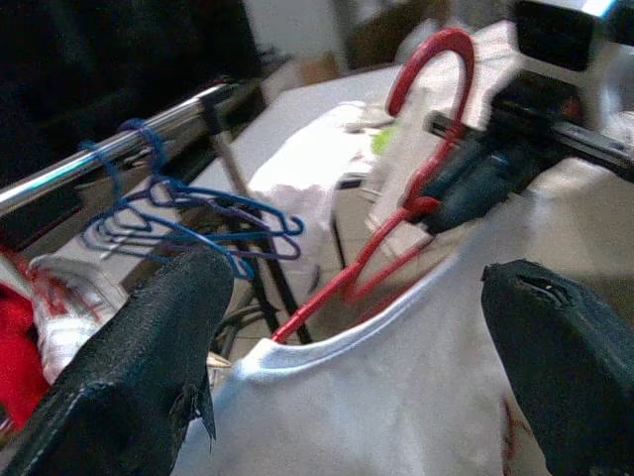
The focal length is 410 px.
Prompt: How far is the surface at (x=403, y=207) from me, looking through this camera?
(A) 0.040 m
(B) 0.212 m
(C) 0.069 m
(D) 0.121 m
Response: (B) 0.212 m

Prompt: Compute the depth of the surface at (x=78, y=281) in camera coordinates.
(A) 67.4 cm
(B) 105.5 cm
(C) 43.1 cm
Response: (C) 43.1 cm

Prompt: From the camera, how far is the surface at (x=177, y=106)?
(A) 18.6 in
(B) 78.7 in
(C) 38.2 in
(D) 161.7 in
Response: (A) 18.6 in

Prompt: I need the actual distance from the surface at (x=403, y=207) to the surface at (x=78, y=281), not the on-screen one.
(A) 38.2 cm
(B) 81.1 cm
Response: (A) 38.2 cm

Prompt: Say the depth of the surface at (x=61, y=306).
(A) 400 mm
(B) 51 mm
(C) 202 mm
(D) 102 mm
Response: (A) 400 mm

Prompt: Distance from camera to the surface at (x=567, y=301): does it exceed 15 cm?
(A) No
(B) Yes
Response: (A) No

